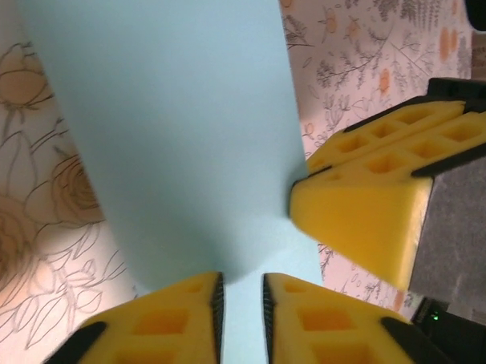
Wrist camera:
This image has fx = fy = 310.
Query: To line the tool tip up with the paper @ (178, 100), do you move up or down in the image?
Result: Up.
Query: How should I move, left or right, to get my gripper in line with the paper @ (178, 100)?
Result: Left.
